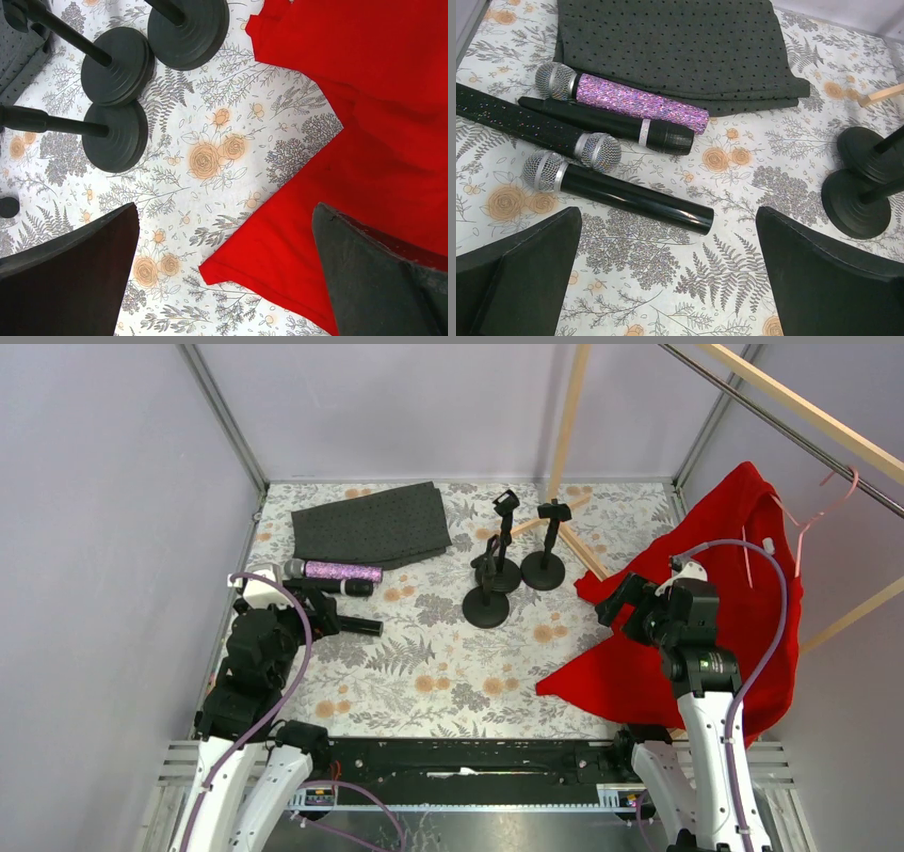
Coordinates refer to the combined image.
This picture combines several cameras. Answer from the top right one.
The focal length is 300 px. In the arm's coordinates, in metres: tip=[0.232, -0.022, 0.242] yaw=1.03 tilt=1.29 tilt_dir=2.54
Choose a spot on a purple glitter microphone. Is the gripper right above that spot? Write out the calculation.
Purple glitter microphone: pixel (636, 103)
Spot straight below the gripper: (632, 264)
Gap right in the image ≈ -0.010 m
Gap up in the image ≈ 0.204 m
Image right, in the arm's axes = (cos(yaw), sin(yaw)) = (cos(1.03), sin(1.03)) = (0.515, 0.857)
Image up, in the arm's axes = (-sin(yaw), cos(yaw)) = (-0.857, 0.515)
Move = gap right · image right + gap up · image up = -0.010 · (0.515, 0.857) + 0.204 · (-0.857, 0.515) = (-0.180, 0.096) m
New position = tip + move = (0.232, -0.022) + (-0.180, 0.096) = (0.052, 0.074) m
Distance to move = √((-0.180)² + 0.096²) = 0.204 m
Lined up (within 0.02 m)? 0.204 ≥ 0.02, so no
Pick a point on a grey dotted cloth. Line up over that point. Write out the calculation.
Grey dotted cloth: pixel (678, 41)
Spot straight below the gripper: (632, 264)
Gap right in the image ≈ 0.054 m
Gap up in the image ≈ 0.355 m
Image right, in the arm's axes = (cos(yaw), sin(yaw)) = (cos(1.03), sin(1.03)) = (0.515, 0.857)
Image up, in the arm's axes = (-sin(yaw), cos(yaw)) = (-0.857, 0.515)
Move = gap right · image right + gap up · image up = 0.054 · (0.515, 0.857) + 0.355 · (-0.857, 0.515) = (-0.276, 0.229) m
New position = tip + move = (0.232, -0.022) + (-0.276, 0.229) = (-0.044, 0.207) m
Distance to move = √((-0.276)² + 0.229²) = 0.359 m
Lined up before moving (within 0.02 m)? 0.359 ≥ 0.02, so no
